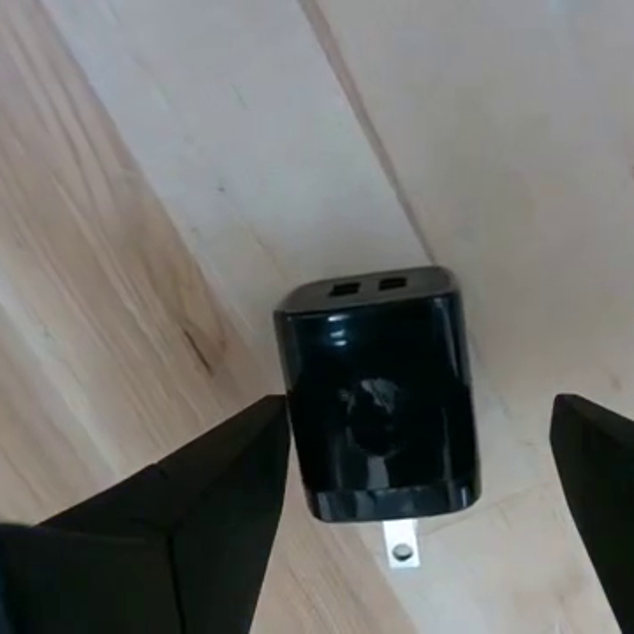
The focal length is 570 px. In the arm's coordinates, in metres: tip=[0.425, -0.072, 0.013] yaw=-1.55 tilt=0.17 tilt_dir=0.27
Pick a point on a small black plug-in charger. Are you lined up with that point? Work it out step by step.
Small black plug-in charger: pixel (375, 402)
Spot straight below the gripper: (426, 422)
Error right in the image ≈ -0.009 m
Error up in the image ≈ 0.008 m
Image right, in the arm's axes = (cos(yaw), sin(yaw)) = (cos(-1.55), sin(-1.55)) = (0.021, -1.000)
Image up, in the arm's axes = (-sin(yaw), cos(yaw)) = (1.000, 0.021)
Move = error right × image right + error up × image up = -0.009 × (0.021, -1.000) + 0.008 × (1.000, 0.021) = (0.008, 0.009) m
New position = tip + move = (0.425, -0.072) + (0.008, 0.009) = (0.433, -0.063) m
Distance to move = √(0.008² + 0.009²) = 0.012 m
Lined up (within 0.02 m)? 0.012 < 0.02, so yes
